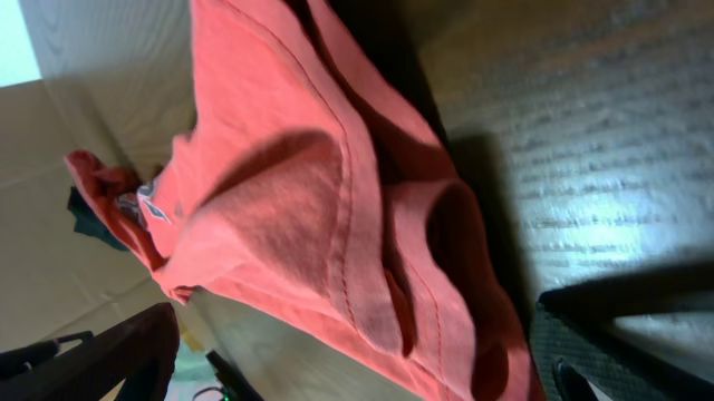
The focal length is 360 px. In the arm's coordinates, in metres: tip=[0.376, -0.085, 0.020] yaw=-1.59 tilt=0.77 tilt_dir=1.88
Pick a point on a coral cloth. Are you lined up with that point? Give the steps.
Coral cloth: at (326, 232)
Where the gripper would land if lowered straight down: (370, 314)
Error right in the image ≈ -0.023 m
Error up in the image ≈ 0.011 m
Image right, in the arm's axes = (cos(yaw), sin(yaw)) = (cos(-1.59), sin(-1.59)) = (-0.019, -1.000)
Image up, in the arm's axes = (-sin(yaw), cos(yaw)) = (1.000, -0.019)
Move = error right × image right + error up × image up = -0.023 × (-0.019, -1.000) + 0.011 × (1.000, -0.019) = (0.011, 0.023) m
Goal = tip + move = (0.376, -0.085) + (0.011, 0.023) = (0.387, -0.062) m
Length of the move = √(0.011² + 0.023²) = 0.025 m
Lined up (within 0.02 m)? 0.025 ≥ 0.02, so no
